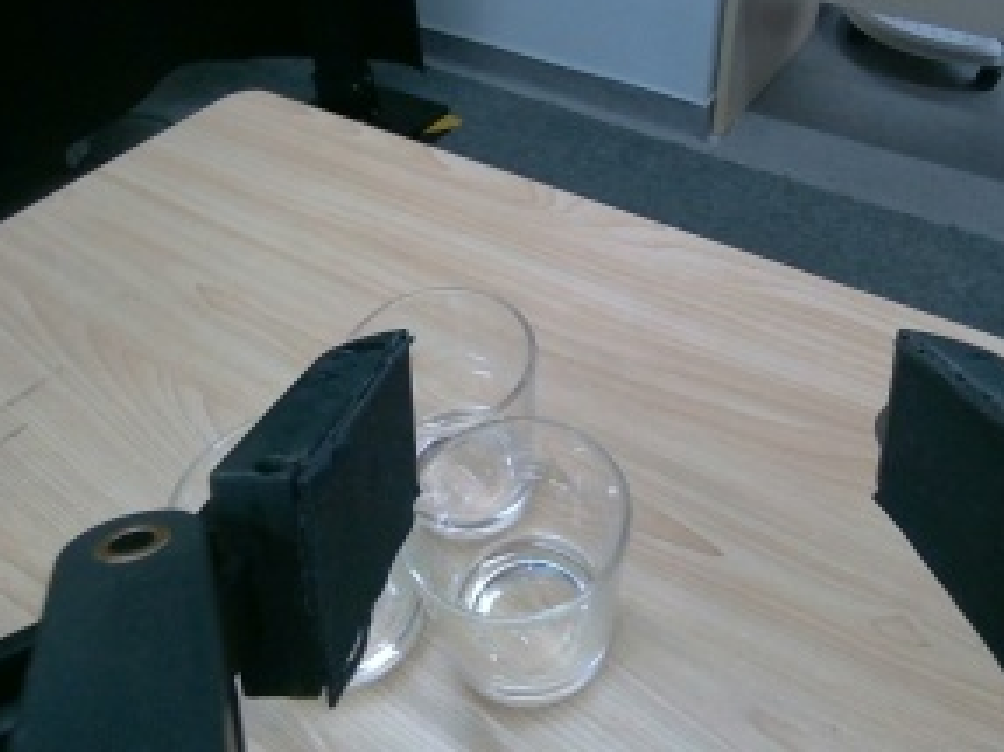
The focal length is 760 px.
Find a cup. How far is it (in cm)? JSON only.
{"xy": [519, 585], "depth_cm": 30.3}
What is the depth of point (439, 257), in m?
0.453
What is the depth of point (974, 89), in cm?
172.9
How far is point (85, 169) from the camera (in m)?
1.348
